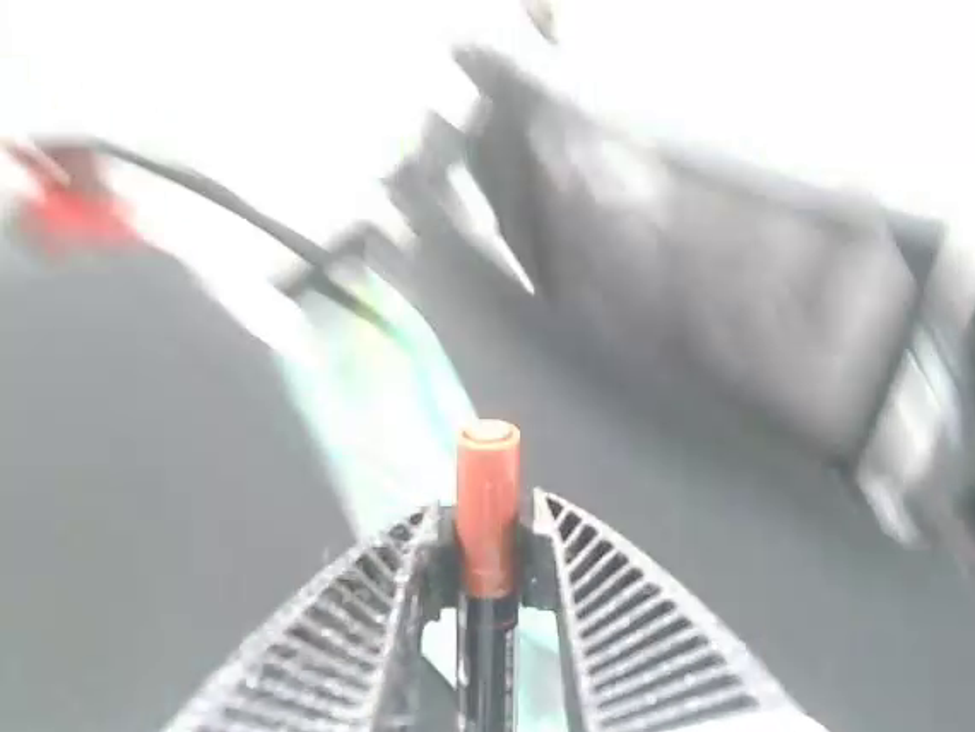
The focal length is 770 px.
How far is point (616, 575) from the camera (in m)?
0.107
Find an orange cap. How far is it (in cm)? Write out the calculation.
Location: (488, 488)
Endpoints: (488, 419), (488, 597)
Size in pixels = 597 - 419 = 178 px
Real size ≈ 2.9 cm
Distance from the camera = focal length × real size / size in pixels = 770 × 2.9 / 178 = 12.5 cm
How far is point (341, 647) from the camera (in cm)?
9.5
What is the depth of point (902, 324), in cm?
57.7
